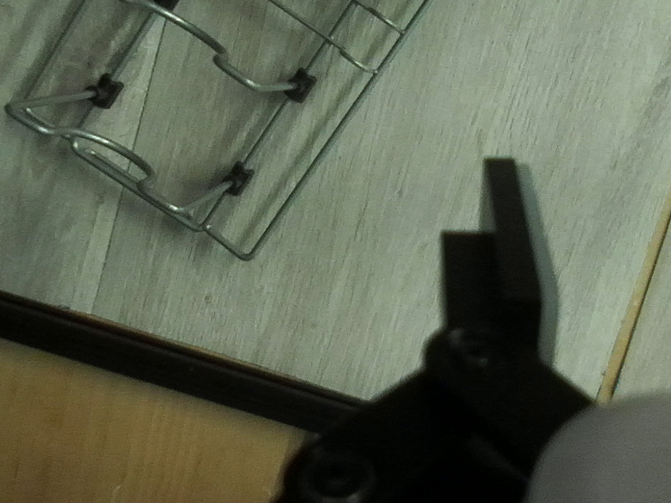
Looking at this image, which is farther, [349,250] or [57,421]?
[57,421]

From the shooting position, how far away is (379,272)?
1.693 feet

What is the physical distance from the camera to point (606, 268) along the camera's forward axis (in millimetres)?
497

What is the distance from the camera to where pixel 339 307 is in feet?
1.72

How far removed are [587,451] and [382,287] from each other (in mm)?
442

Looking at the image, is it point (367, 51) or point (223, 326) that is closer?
point (367, 51)

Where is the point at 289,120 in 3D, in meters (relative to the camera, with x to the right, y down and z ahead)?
(-0.026, -0.077, 0.505)

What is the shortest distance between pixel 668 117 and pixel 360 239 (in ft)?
0.63

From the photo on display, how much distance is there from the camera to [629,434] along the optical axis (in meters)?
0.08

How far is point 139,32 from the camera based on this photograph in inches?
19.92

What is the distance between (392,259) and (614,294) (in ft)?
0.44

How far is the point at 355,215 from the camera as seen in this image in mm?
511

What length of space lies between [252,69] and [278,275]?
0.403ft

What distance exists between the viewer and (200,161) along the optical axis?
0.52 metres

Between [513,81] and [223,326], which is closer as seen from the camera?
[513,81]

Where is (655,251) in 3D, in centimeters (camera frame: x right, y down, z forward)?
(18.9, 0.0, 49.2)

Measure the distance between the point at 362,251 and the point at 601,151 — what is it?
0.500 feet

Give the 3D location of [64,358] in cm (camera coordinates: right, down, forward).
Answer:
(-16.1, 6.3, 54.0)

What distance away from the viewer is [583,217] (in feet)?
1.62

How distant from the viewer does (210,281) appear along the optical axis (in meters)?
0.53
